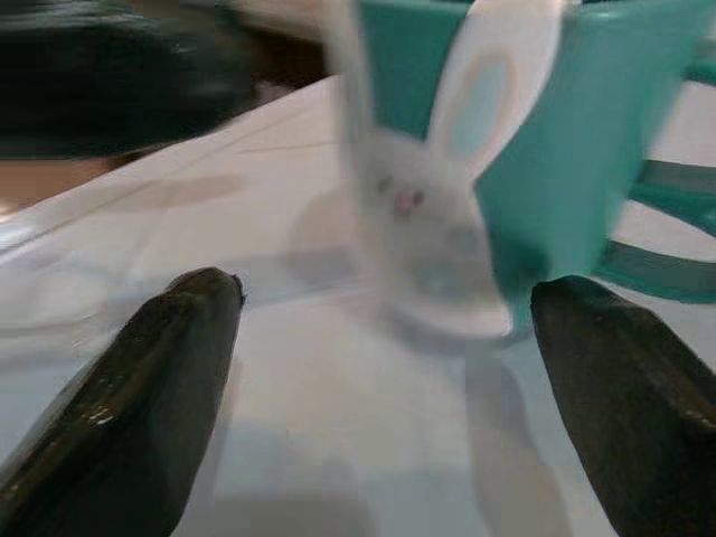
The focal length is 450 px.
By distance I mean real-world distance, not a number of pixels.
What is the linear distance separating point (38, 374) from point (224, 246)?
2.97 inches

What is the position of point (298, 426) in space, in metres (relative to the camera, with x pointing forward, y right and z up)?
(0.123, -0.016, -0.045)

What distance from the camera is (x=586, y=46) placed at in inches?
2.74

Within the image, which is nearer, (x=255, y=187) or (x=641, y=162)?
(x=641, y=162)

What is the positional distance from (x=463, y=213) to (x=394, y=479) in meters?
0.068

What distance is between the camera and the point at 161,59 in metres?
0.072

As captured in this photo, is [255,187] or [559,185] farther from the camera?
[255,187]

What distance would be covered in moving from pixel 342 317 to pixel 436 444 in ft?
0.167

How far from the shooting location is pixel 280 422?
0.407 ft

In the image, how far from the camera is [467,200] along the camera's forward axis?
0.093 m

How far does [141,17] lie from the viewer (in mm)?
69

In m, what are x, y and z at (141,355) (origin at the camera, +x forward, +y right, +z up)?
(0.064, -0.031, -0.013)

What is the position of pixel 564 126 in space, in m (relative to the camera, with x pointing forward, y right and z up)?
(0.079, 0.037, 0.024)

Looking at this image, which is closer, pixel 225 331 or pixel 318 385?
pixel 225 331

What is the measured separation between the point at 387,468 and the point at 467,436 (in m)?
0.022

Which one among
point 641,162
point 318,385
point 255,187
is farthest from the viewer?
point 255,187

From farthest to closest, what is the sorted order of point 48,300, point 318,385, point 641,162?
point 48,300, point 318,385, point 641,162

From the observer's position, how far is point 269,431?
122 millimetres

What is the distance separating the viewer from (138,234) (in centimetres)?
19.4

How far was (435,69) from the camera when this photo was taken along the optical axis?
0.080 m

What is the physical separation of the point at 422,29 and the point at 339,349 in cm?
9.4

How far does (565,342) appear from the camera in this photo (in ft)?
0.273

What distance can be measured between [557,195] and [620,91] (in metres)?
0.021
